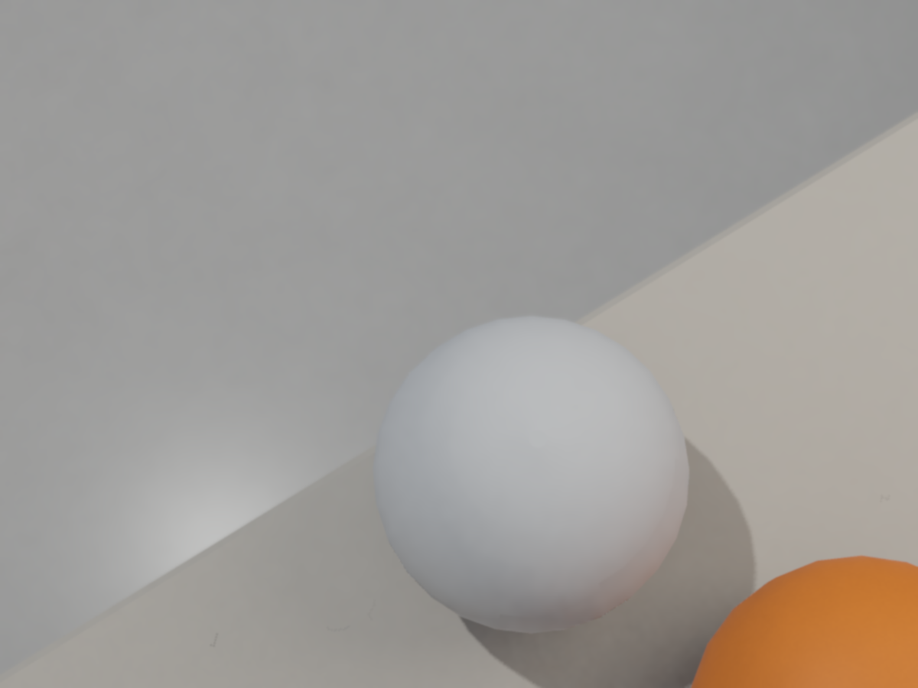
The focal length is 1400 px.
### At what distance from the camera does point (638, 425) appear, in cm? Just the number.
27.5

### distance camera point (613, 618)
Give it in cm. Just the number.
32.3

### Depth reading at point (693, 465), in cm? Just the number.
33.3

### I want to know how far point (438, 252) is from the camera. Give it in cm. Just the number.
115.2

### Point (669, 515) or point (880, 41), farther from camera?
point (880, 41)

### Measure point (638, 425) to point (880, 41), straight line. Give it in cm. Just the number.
102.3

### Distance from point (845, 569) to point (669, 515), in cm? Just the number.
3.6

